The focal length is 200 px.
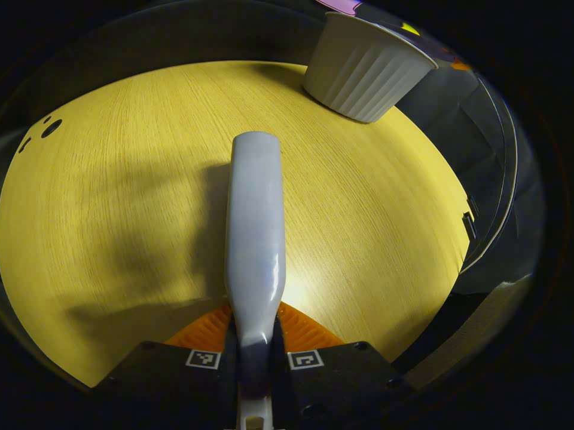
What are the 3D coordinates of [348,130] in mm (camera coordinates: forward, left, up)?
(243, -93, 137)

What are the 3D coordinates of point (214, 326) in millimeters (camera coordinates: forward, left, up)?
(80, 36, -67)

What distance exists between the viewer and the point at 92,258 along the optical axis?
87mm

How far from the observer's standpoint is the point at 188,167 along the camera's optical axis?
0.142 meters

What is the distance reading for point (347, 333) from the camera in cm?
13.9

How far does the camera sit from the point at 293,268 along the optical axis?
14.4 cm

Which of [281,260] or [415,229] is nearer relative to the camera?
[281,260]

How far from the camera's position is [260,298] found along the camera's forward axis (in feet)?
0.271

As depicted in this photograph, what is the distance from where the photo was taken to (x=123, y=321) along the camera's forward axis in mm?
81

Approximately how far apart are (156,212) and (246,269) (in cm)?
9.4

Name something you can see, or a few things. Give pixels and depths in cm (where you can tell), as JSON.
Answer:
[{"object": "white ribbed garbage bin", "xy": [364, 70]}, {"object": "pale grey broom", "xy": [256, 221], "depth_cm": 9.2}, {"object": "wooden desktop", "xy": [112, 197], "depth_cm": 11.0}]

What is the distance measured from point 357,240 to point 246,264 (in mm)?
124

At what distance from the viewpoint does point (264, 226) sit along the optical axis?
93mm

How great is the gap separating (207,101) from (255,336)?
26.3 centimetres

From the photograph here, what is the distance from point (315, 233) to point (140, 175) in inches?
6.41

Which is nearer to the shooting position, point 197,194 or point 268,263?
point 268,263

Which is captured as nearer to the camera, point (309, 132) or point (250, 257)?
point (250, 257)

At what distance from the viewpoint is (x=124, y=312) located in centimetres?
8.5
